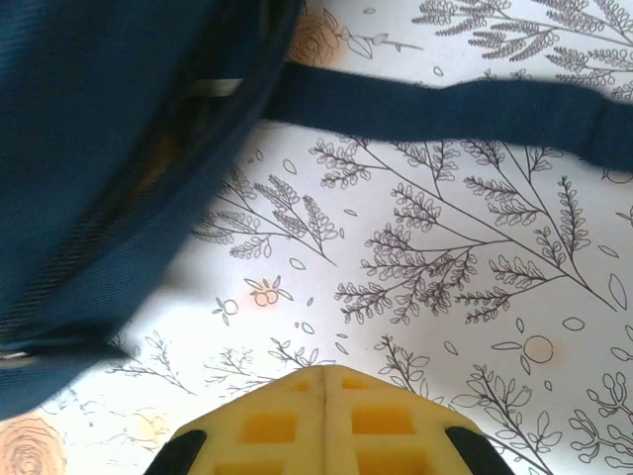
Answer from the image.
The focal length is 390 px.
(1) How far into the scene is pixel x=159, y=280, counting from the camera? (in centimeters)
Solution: approx. 15.0 cm
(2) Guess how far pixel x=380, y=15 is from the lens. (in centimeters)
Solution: approx. 14.6 cm
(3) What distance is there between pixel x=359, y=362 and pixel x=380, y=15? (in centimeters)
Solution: approx. 12.9 cm
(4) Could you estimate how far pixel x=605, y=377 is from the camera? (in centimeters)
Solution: approx. 12.2 cm
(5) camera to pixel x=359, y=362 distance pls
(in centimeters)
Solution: approx. 13.7 cm
